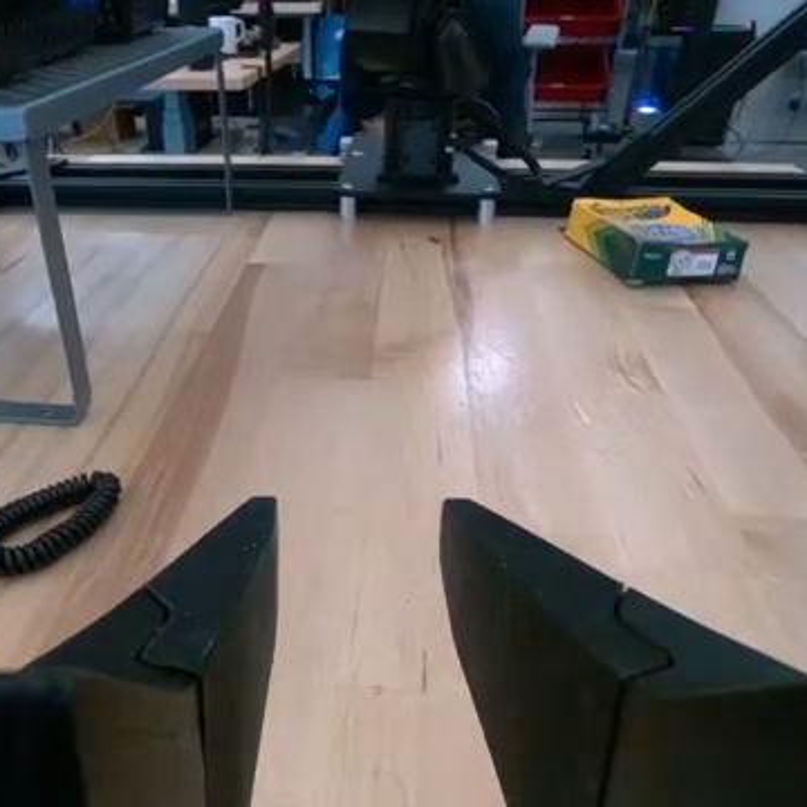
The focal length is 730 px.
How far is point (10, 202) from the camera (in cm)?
61.9
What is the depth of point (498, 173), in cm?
57.5
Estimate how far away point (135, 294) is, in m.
0.458
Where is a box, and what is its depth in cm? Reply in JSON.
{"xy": [657, 245], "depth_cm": 43.9}
